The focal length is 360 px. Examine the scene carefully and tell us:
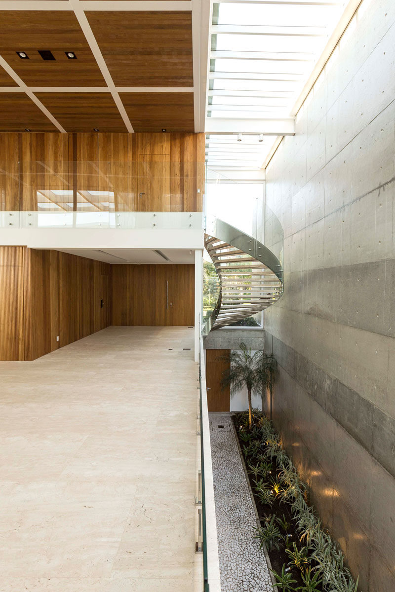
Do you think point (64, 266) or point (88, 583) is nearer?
point (88, 583)

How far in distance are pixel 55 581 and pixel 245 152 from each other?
437 inches

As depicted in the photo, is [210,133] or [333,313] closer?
[333,313]

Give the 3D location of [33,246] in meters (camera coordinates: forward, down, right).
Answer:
(7.03, -0.97, -3.19)

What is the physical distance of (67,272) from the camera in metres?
9.05

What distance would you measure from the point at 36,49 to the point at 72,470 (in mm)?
5491

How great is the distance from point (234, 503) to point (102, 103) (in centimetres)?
834

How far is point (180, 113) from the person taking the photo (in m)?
7.09

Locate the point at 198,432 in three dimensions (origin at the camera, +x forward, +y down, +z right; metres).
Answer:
(3.67, 1.39, 0.01)

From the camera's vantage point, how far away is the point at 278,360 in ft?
32.9

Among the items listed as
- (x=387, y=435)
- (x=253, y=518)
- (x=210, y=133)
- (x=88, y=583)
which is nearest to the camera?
(x=88, y=583)

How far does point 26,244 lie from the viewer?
7.07 meters

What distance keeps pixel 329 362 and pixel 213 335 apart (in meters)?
6.66

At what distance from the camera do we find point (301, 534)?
20.6ft

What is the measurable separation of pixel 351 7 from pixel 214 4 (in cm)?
196

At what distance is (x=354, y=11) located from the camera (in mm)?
5172

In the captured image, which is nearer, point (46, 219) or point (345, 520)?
point (345, 520)

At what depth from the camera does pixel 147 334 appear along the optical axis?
432 inches

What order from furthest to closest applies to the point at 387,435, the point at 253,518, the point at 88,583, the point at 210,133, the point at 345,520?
the point at 210,133 → the point at 253,518 → the point at 345,520 → the point at 387,435 → the point at 88,583

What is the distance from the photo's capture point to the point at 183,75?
5766 mm

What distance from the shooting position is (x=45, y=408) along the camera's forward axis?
4.61m

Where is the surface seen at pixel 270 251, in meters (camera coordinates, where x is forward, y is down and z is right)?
(7.77, -0.96, 1.57)

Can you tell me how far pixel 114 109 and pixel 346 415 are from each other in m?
6.73
